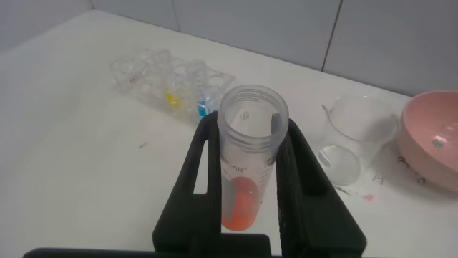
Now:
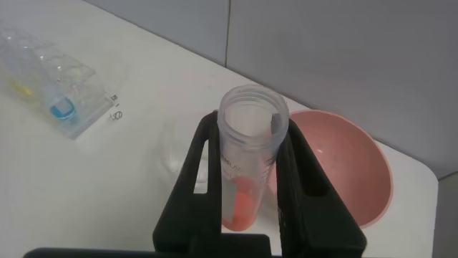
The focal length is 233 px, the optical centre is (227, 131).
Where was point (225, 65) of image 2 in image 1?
[321, 69]
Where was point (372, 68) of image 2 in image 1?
out of view
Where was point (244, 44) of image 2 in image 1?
[347, 47]
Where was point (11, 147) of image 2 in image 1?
[167, 145]
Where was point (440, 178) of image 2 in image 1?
out of view
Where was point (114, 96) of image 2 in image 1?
hidden
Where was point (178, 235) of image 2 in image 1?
on the gripper
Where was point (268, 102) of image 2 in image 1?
moved
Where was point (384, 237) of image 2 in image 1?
out of view
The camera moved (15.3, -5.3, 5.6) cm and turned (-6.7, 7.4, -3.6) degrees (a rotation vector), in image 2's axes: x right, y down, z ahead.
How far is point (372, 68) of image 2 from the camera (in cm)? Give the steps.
Match in image 1: out of view, so can't triangulate
Depth ~ 29.8 cm
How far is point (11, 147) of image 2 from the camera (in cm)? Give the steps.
Match in image 1: (167, 145)
Lens distortion: small
With the camera's turn undone = (167, 145) rotated by (6.7, -7.4, 3.6) degrees = (134, 113)
Disparity in x = 134 - 11 = 123 px
Pixels from centre = 134 - 227 = -93 px
Depth = (focal length * move right - pixels from centre * move ahead) / disparity = (233 * 15.3 - (-93) * 5.6) / 123 = (3564.9 - (-520.8)) / 123 = 4085.7 / 123 = 33.2 cm
